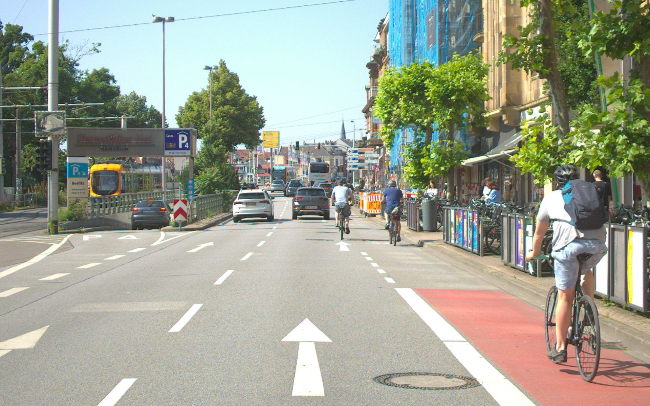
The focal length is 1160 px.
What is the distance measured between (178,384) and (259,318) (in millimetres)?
4657

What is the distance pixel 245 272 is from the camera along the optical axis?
21.6 meters

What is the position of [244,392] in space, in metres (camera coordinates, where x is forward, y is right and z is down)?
(8.93, -0.60, 1.48)

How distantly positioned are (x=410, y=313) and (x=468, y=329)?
1.64 m

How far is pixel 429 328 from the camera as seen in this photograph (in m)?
13.1

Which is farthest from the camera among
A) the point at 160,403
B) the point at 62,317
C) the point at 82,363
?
the point at 62,317

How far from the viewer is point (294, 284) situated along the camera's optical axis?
18.9m

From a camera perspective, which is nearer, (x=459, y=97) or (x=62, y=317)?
(x=62, y=317)

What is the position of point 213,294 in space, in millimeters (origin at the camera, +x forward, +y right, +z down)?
(17281, -1632, 1423)

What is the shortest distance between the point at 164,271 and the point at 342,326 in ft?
31.8

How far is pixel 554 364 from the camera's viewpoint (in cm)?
1071

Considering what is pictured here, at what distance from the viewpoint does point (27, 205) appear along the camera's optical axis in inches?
3114

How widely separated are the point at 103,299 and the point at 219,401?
869 cm

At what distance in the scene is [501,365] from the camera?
34.5ft

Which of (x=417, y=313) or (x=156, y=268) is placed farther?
(x=156, y=268)

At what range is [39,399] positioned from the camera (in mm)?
8891

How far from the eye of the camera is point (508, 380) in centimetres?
954

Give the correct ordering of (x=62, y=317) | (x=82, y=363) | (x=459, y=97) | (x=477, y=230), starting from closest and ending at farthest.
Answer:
(x=82, y=363), (x=62, y=317), (x=477, y=230), (x=459, y=97)

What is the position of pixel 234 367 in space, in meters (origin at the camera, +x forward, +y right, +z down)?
(10.30, -0.79, 1.49)

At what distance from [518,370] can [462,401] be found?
1.93 meters

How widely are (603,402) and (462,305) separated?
286 inches

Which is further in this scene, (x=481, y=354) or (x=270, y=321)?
(x=270, y=321)

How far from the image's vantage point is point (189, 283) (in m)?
19.3
